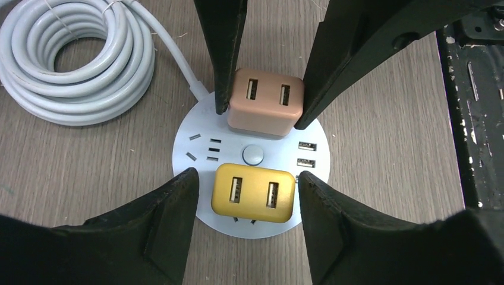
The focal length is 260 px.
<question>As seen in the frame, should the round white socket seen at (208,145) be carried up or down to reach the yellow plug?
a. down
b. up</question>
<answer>a.</answer>
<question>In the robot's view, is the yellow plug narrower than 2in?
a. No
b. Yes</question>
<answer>b.</answer>
